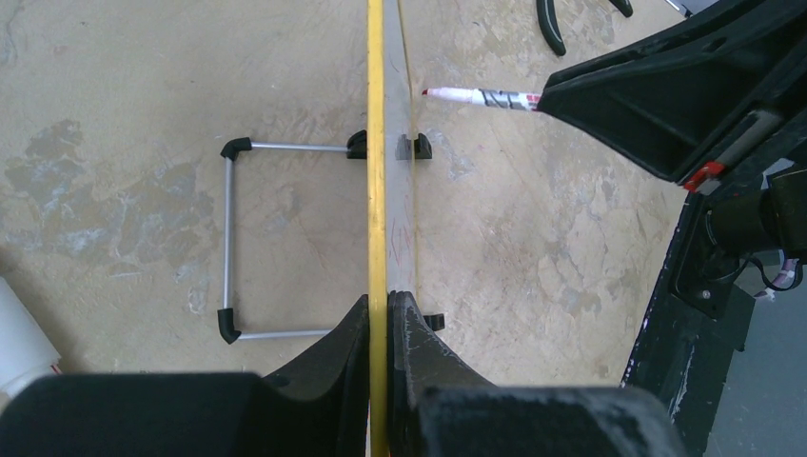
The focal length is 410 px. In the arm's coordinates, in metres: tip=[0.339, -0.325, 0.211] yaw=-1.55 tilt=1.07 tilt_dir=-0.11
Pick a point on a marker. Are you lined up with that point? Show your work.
Marker: pixel (502, 99)
Where the gripper would land, going straight down: (341, 311)
Gap right in the picture ≈ 0.073 m
Gap up in the picture ≈ 0.114 m
Picture right, in the arm's axes = (cos(yaw), sin(yaw)) = (cos(-1.55), sin(-1.55)) = (0.021, -1.000)
Picture up, in the arm's axes = (-sin(yaw), cos(yaw)) = (1.000, 0.021)
Move = gap right × picture right + gap up × picture up = 0.073 × (0.021, -1.000) + 0.114 × (1.000, 0.021) = (0.116, -0.071) m
Goal = tip + move = (0.339, -0.325) + (0.116, -0.071) = (0.455, -0.396) m
Distance to move = √(0.116² + (-0.071)²) = 0.136 m
Lined up (within 0.02 m)? 0.136 ≥ 0.02, so no
